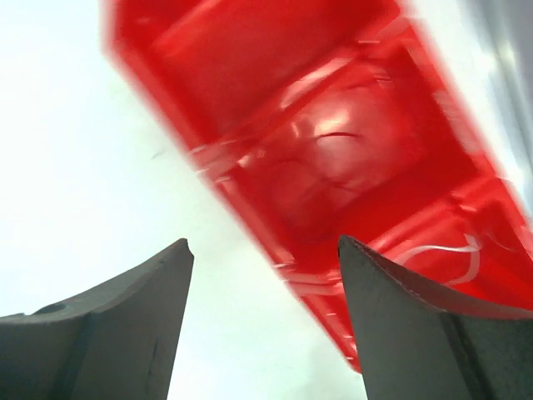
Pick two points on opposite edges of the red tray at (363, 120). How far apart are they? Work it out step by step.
Actual size ≈ 17.1 cm
Edge pixels: (239, 214), (438, 73)
Size in pixels = √((438 − 239)² + (214 − 73)²) = 244 px
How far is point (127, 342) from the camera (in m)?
0.081
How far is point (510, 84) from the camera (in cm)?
29.6
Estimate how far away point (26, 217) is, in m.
0.322
